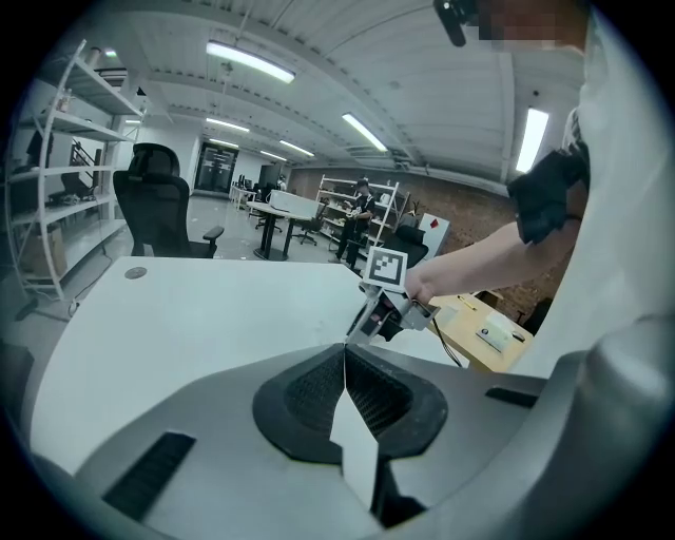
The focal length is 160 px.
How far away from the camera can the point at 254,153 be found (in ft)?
15.742

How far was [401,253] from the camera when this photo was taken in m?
0.254

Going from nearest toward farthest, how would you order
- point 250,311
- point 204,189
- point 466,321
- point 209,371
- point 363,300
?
point 209,371 < point 250,311 < point 363,300 < point 466,321 < point 204,189

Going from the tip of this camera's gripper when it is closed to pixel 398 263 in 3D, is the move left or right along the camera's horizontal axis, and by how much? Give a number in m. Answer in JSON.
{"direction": "right", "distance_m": 0.083}

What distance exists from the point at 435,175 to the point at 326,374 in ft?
13.566

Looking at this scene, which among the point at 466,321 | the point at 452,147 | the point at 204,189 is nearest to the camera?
the point at 466,321

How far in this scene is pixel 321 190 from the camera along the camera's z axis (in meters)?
4.865

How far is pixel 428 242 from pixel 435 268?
2995 millimetres

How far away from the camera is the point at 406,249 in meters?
1.567

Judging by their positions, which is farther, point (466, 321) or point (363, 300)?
point (466, 321)

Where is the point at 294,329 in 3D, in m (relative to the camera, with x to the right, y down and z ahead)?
(-0.091, 0.122, 0.293)

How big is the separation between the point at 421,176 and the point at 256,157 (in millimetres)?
5683

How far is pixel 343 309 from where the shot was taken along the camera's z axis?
411mm

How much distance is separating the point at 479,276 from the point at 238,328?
0.424m

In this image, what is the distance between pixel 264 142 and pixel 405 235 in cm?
608.3

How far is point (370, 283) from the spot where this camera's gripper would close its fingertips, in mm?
142

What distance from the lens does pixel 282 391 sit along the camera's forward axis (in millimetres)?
55

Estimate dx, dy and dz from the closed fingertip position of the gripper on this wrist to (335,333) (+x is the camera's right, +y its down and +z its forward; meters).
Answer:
(-0.020, 0.087, 0.209)

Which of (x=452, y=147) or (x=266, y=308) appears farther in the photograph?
(x=452, y=147)

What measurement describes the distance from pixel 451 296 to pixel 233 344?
1.072 metres

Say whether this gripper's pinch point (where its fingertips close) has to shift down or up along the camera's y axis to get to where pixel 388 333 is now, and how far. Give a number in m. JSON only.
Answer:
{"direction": "down", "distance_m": 0.078}

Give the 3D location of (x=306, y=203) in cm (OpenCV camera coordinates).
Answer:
(-51.0, -93.3, 219.8)

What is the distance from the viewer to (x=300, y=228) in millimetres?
4356

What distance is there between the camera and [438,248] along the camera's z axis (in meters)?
2.690

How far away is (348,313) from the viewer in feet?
1.312

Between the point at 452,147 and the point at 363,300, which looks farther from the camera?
the point at 452,147

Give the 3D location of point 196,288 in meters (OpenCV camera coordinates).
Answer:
(-0.320, 0.047, 0.280)
